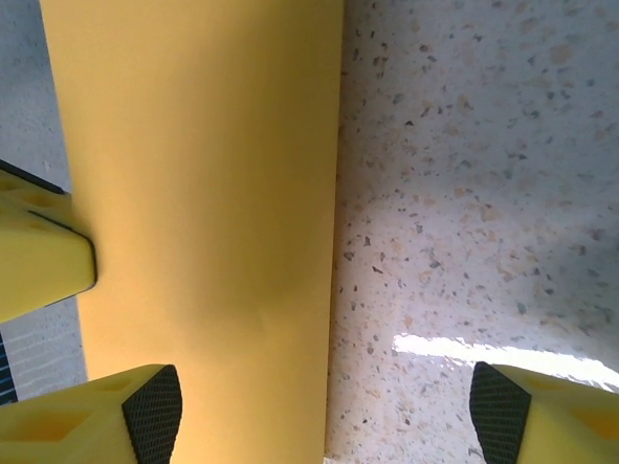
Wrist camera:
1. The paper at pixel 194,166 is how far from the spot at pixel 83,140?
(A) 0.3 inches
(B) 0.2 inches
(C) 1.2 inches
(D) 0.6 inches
(C)
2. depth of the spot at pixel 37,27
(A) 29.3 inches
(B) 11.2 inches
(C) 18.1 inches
(B)
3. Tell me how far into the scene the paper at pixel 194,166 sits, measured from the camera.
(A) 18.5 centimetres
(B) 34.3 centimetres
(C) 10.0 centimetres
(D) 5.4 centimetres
(C)
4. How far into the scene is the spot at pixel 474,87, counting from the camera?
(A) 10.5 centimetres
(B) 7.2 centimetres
(A)
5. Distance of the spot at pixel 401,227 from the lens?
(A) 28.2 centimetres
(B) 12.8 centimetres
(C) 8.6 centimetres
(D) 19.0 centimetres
(B)
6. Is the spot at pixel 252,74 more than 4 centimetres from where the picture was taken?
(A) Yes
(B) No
(A)
